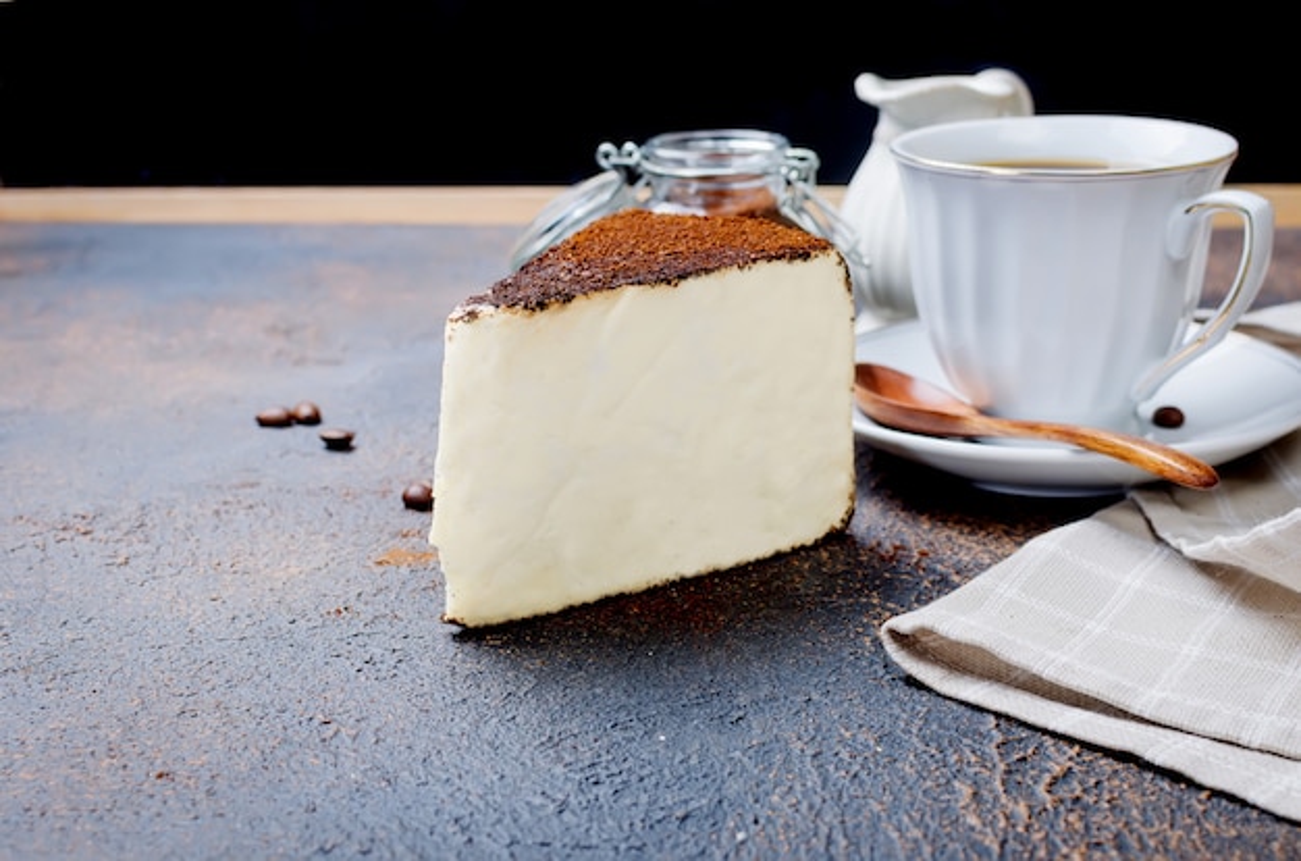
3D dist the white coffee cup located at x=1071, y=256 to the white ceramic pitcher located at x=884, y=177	14.1 centimeters
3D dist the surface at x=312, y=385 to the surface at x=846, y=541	19.4 centimeters
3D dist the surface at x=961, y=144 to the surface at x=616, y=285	13.5 centimeters
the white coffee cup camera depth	53.2 centimeters
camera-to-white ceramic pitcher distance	66.5 centimeters
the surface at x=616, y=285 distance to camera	48.2 centimeters
